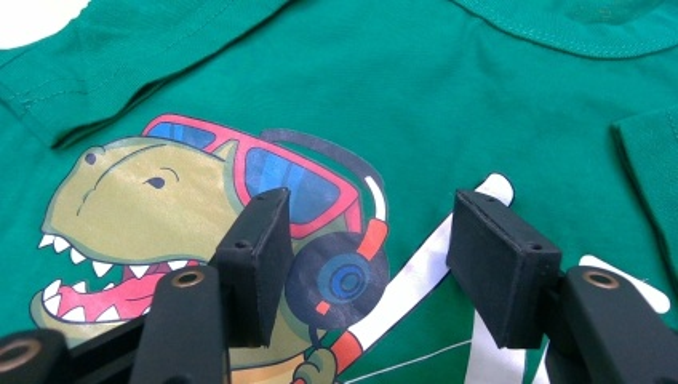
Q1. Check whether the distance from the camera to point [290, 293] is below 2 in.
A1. No.

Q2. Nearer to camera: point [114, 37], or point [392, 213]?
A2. point [392, 213]

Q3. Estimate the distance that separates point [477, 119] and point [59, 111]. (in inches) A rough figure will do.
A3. 6

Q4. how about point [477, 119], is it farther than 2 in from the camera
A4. Yes.

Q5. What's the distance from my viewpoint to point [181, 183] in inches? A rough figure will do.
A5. 5

